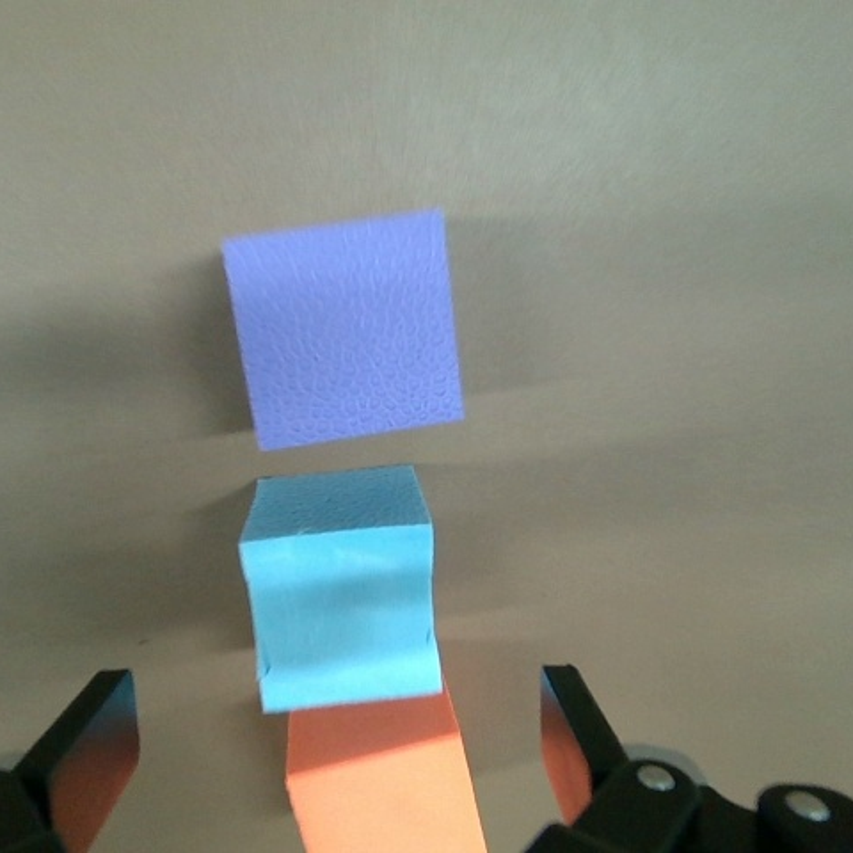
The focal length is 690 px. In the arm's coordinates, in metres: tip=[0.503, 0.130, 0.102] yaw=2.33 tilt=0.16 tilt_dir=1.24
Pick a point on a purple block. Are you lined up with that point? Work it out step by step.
Purple block: pixel (345, 329)
Spot straight below the gripper: (336, 607)
Offset right in the image: about 0.004 m
Offset up in the image: about 0.079 m
Image right, in the arm's axes = (cos(yaw), sin(yaw)) = (cos(2.33), sin(2.33)) = (-0.688, 0.725)
Image up, in the arm's axes = (-sin(yaw), cos(yaw)) = (-0.725, -0.688)
Move = offset right * image right + offset up * image up = 0.004 * (-0.688, 0.725) + 0.079 * (-0.725, -0.688) = (-0.060, -0.051) m
Goal = tip + move = (0.503, 0.130) + (-0.060, -0.051) = (0.443, 0.079) m
Length of the move = sqrt((-0.060)^2 + (-0.051)^2) = 0.079 m
Lined up (within 0.02 m)? 0.079 >= 0.02, so no
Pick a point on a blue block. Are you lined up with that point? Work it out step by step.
Blue block: pixel (342, 596)
Spot straight below the gripper: (336, 607)
Offset right in the image: about 0.001 m
Offset up in the image: about 0.003 m
Image right, in the arm's axes = (cos(yaw), sin(yaw)) = (cos(2.33), sin(2.33)) = (-0.688, 0.725)
Image up, in the arm's axes = (-sin(yaw), cos(yaw)) = (-0.725, -0.688)
Move = offset right * image right + offset up * image up = 0.001 * (-0.688, 0.725) + 0.003 * (-0.725, -0.688) = (-0.003, -0.001) m
Goal = tip + move = (0.503, 0.130) + (-0.003, -0.001) = (0.500, 0.129) m
Length of the move = sqrt((-0.003)^2 + (-0.001)^2) = 0.003 m
Lined up (within 0.02 m)? 0.003 < 0.02, so yes
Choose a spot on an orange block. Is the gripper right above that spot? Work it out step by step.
Orange block: pixel (381, 784)
Spot straight below the gripper: (336, 607)
Offset right in the image: about 0.013 m
Offset up in the image: about -0.074 m
Image right, in the arm's axes = (cos(yaw), sin(yaw)) = (cos(2.33), sin(2.33)) = (-0.688, 0.725)
Image up, in the arm's axes = (-sin(yaw), cos(yaw)) = (-0.725, -0.688)
Move = offset right * image right + offset up * image up = 0.013 * (-0.688, 0.725) + (-0.074) * (-0.725, -0.688) = (0.045, 0.060) m
Goal = tip + move = (0.503, 0.130) + (0.045, 0.060) = (0.548, 0.190) m
Length of the move = sqrt(0.045^2 + 0.060^2) = 0.075 m
Lined up (within 0.02 m)? 0.075 >= 0.02, so no
